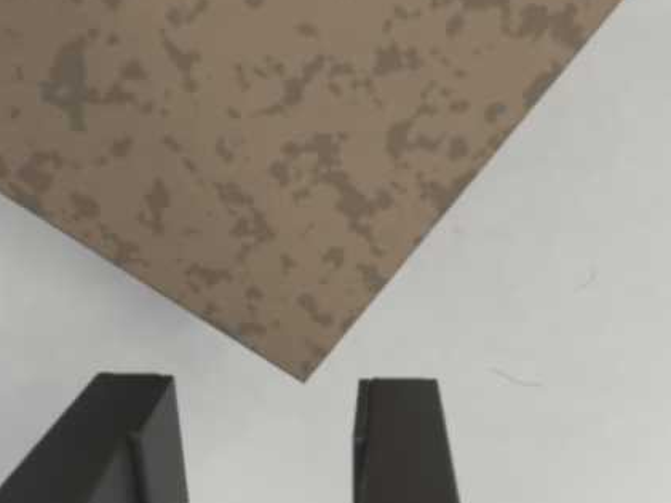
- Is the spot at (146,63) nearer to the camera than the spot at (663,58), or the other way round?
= spot at (146,63)
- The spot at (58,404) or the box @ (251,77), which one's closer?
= box @ (251,77)
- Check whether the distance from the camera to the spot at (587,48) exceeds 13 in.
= No
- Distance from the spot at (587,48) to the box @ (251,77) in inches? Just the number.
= 3.0
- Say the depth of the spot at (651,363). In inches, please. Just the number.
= 6.4
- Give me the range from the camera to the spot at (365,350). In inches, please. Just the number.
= 6.4
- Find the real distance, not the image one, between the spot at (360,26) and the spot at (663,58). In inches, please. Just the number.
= 3.0
